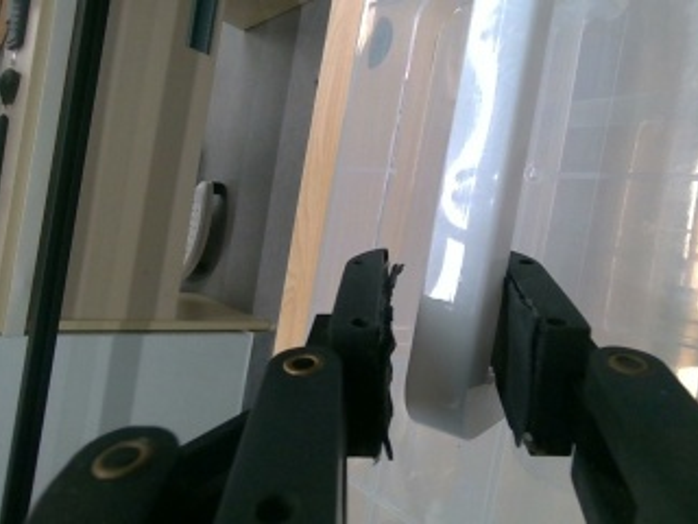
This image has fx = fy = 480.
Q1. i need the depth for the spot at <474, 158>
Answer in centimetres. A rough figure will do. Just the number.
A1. 9

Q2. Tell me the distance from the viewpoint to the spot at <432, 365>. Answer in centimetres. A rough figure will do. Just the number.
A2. 10

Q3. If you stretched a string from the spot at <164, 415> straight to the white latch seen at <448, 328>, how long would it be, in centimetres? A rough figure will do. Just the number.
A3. 156

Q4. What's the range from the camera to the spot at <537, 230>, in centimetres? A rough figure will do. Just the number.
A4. 30

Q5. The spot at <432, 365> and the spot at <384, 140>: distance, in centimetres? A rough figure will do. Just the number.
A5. 35

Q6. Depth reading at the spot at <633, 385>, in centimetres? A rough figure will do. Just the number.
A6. 6

